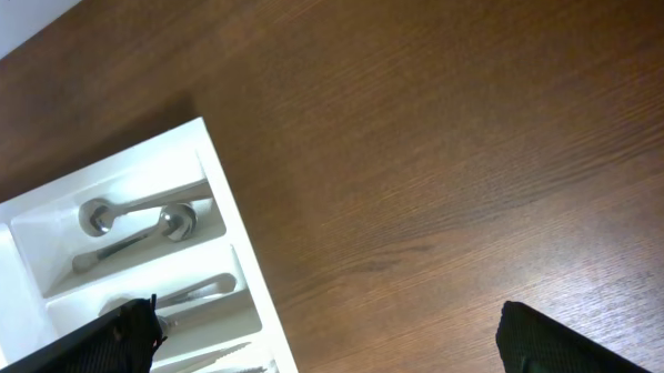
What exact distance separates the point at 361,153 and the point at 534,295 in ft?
0.729

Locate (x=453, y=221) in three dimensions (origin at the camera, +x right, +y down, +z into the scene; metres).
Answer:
(0.122, 0.035, 0.364)

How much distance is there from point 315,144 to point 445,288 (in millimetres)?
199

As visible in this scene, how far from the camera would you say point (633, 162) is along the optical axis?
0.336 meters

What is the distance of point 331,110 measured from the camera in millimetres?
373

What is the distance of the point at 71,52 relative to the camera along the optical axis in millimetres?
412

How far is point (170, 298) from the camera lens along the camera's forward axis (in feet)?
1.355

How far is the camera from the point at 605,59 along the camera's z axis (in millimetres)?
333

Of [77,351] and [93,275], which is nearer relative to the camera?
[77,351]

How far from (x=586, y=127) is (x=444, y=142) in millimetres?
129

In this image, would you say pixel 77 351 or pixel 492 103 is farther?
pixel 492 103

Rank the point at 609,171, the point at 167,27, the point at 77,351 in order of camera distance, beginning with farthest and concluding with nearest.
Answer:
the point at 167,27
the point at 609,171
the point at 77,351

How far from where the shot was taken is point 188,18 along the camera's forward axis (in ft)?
1.273

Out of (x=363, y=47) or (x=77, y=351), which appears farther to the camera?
(x=363, y=47)

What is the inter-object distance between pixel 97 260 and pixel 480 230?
43.0 cm

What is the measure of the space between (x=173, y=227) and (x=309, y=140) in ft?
0.568

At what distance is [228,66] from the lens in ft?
1.265

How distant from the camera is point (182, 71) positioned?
0.394 meters

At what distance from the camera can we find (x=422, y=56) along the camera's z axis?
14.02 inches

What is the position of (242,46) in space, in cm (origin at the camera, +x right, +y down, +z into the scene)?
(-9.6, -15.0, 38.2)

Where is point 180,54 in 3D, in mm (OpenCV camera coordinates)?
(-168, -145, 393)

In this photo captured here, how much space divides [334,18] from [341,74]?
58 mm

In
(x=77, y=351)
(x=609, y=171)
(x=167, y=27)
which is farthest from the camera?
(x=167, y=27)
